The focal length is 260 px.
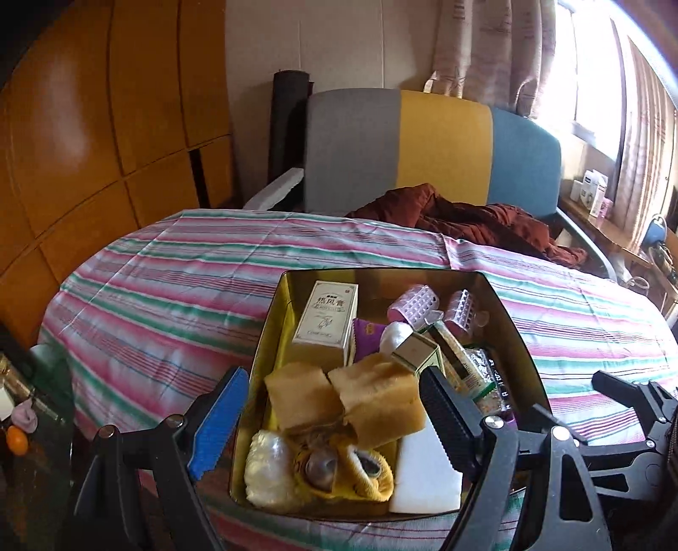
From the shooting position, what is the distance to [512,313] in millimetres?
325

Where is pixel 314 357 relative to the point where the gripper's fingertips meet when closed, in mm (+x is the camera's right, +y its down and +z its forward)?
(-18, 23, 113)

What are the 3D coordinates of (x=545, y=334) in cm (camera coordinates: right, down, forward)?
(31.9, 5.7, 29.4)

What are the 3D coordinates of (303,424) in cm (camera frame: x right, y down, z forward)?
(-2.4, 10.3, 19.1)

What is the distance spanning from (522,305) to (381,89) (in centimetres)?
94.5

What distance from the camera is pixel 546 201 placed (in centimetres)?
76.8

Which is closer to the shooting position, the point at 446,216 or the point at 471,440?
the point at 471,440

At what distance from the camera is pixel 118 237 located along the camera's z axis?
0.63m

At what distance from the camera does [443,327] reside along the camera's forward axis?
26.8 centimetres

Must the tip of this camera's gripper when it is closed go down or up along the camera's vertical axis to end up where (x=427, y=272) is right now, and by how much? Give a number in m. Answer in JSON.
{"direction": "up", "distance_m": 0.065}

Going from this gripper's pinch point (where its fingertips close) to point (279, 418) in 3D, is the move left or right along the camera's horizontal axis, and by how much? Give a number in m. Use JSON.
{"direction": "left", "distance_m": 0.044}

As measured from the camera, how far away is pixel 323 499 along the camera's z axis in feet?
0.53

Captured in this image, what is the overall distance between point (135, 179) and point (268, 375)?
2.914 ft

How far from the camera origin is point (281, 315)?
312mm

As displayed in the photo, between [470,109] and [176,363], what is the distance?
1.16 metres

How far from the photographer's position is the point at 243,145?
118.8 centimetres

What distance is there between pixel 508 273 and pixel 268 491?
0.49m

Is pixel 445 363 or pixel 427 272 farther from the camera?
pixel 427 272

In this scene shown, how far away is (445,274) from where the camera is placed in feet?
1.05

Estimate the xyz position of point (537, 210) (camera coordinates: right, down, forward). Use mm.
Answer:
(858, -360, 800)

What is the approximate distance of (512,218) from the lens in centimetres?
55.0

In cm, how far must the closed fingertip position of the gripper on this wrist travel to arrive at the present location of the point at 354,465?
7.6

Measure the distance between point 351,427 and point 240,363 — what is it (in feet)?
0.57

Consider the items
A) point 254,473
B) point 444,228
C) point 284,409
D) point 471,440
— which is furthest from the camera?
point 444,228

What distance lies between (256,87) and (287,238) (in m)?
1.12

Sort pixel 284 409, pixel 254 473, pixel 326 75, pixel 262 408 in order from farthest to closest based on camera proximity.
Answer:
pixel 326 75 > pixel 262 408 > pixel 284 409 > pixel 254 473

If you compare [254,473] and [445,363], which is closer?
[254,473]
